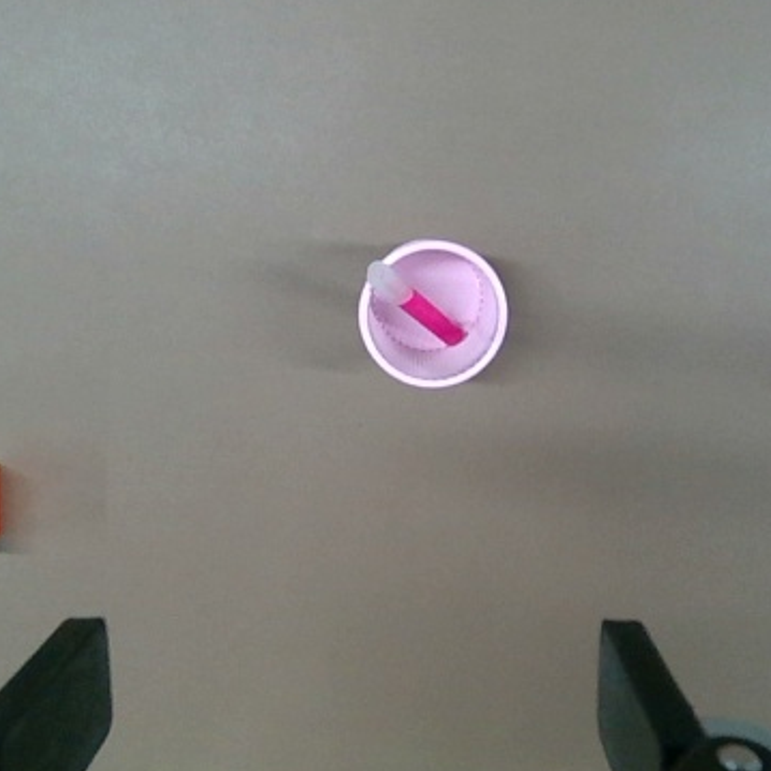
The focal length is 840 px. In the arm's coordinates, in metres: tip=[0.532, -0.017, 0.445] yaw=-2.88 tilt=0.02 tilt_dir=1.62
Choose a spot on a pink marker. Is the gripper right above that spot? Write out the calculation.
Pink marker: at (434, 314)
Going straight down, the gripper lands at: (397, 376)
Offset right in the picture ≈ 0.027 m
Offset up in the picture ≈ 0.049 m
Picture right, in the arm's axes = (cos(yaw), sin(yaw)) = (cos(-2.88), sin(-2.88)) = (-0.966, -0.259)
Picture up, in the arm's axes = (-sin(yaw), cos(yaw)) = (0.259, -0.966)
Move = offset right × picture right + offset up × picture up = 0.027 × (-0.966, -0.259) + 0.049 × (0.259, -0.966) = (-0.013, -0.054) m
New position = tip + move = (0.532, -0.017) + (-0.013, -0.054) = (0.519, -0.071) m
Length of the move = √((-0.013)² + (-0.054)²) = 0.056 m
Lined up (within 0.02 m)? 0.056 ≥ 0.02, so no
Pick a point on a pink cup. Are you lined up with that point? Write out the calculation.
Pink cup: at (488, 318)
Going straight down, the gripper lands at: (397, 376)
Offset right in the picture ≈ 0.063 m
Offset up in the picture ≈ 0.044 m
Picture right, in the arm's axes = (cos(yaw), sin(yaw)) = (cos(-2.88), sin(-2.88)) = (-0.966, -0.259)
Picture up, in the arm's axes = (-sin(yaw), cos(yaw)) = (0.259, -0.966)
Move = offset right × picture right + offset up × picture up = 0.063 × (-0.966, -0.259) + 0.044 × (0.259, -0.966) = (-0.049, -0.059) m
New position = tip + move = (0.532, -0.017) + (-0.049, -0.059) = (0.483, -0.076) m
Length of the move = √((-0.049)² + (-0.059)²) = 0.077 m
Lined up (within 0.02 m)? 0.077 ≥ 0.02, so no
